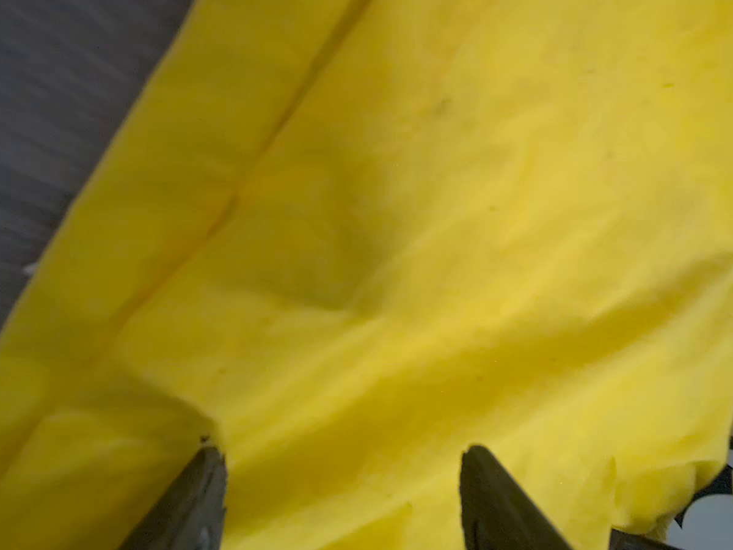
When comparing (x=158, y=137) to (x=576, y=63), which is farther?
(x=576, y=63)

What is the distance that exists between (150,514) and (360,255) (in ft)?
0.207

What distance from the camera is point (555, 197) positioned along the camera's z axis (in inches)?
4.71

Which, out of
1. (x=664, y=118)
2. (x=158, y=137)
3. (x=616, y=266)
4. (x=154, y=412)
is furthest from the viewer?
(x=616, y=266)

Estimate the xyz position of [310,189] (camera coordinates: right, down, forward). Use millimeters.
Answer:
(-13, -18, 89)

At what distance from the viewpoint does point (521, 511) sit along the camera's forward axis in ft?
0.255

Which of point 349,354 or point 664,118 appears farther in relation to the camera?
point 664,118

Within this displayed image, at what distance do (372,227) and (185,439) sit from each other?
6.4cm

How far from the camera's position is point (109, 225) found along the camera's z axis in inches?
2.80

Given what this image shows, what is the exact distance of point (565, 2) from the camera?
94mm

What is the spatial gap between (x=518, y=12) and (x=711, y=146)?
10.9 centimetres

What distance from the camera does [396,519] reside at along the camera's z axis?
0.514 feet

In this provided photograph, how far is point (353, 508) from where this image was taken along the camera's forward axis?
0.131 m

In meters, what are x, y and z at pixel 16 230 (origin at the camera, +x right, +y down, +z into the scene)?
(-0.058, -0.007, 0.063)

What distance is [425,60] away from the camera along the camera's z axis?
0.278 ft

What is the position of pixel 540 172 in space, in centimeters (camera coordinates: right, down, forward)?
(4.6, -2.6, 11.3)

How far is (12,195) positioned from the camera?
6.1 centimetres

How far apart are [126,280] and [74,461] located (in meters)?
0.039

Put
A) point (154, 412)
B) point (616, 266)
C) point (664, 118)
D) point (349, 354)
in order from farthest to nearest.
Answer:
1. point (616, 266)
2. point (664, 118)
3. point (349, 354)
4. point (154, 412)

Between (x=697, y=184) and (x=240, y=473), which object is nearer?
(x=240, y=473)

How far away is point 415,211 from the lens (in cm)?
10.2

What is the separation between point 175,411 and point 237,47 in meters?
0.073

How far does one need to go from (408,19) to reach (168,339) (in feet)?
0.259
